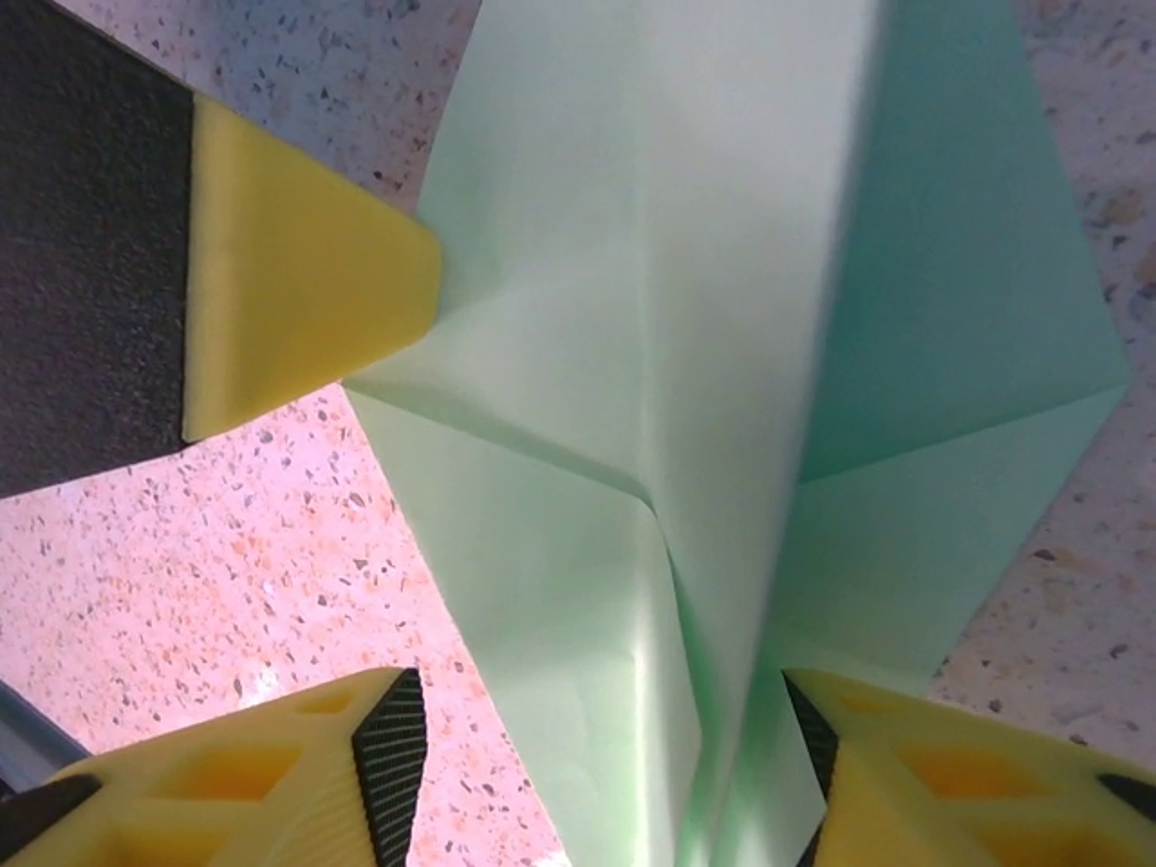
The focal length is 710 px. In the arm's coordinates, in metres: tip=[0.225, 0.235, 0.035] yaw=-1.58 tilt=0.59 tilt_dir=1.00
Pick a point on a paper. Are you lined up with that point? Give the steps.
Paper: at (687, 344)
Where the gripper would land: (666, 632)
Offset right in the picture ≈ 0.003 m
Offset up in the picture ≈ 0.046 m
Picture right, in the arm's axes = (cos(yaw), sin(yaw)) = (cos(-1.58), sin(-1.58)) = (-0.009, -1.000)
Picture up, in the arm's axes = (-sin(yaw), cos(yaw)) = (1.000, -0.009)
Move = offset right × picture right + offset up × picture up = 0.003 × (-0.009, -1.000) + 0.046 × (1.000, -0.009) = (0.046, -0.003) m
Goal = tip + move = (0.225, 0.235) + (0.046, -0.003) = (0.271, 0.232) m
Length of the move = √(0.046² + (-0.003)²) = 0.046 m
Lined up (within 0.02 m)? 0.046 ≥ 0.02, so no
